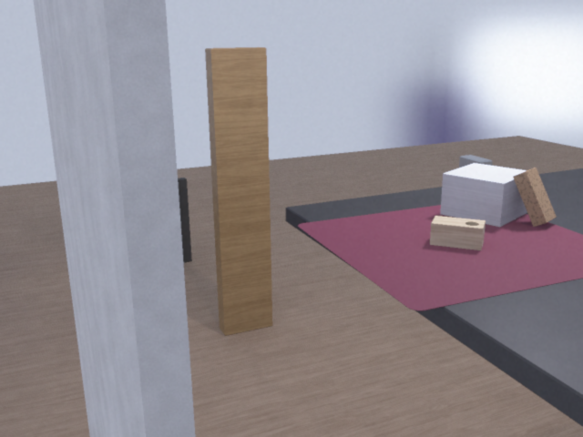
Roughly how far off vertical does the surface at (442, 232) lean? 0°.
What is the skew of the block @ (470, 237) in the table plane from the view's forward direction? 68°.
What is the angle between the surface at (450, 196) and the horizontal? 90°.
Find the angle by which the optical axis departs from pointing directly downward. 73°.
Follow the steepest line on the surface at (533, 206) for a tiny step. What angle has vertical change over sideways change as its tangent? 89°.
